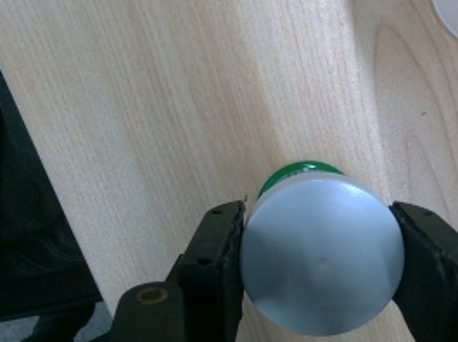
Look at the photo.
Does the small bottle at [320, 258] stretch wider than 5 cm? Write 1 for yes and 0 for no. 0
